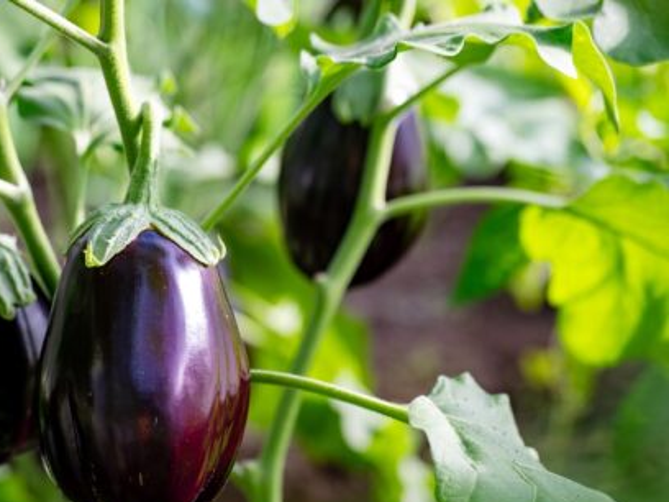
The green stem at (473, 199) lies at a distance from the eggplant at (143, 384) of about 373 mm.
The actual length of the green stem at (473, 199) is close to 106 mm.
Width-wise, the green stem at (473, 199) comes in at 9 mm.
The z-distance from the camera to the green leaf at (500, 471) is 858 mm.
Of the green stem at (473, 199) and the eggplant at (143, 384), nearest the camera position is the eggplant.
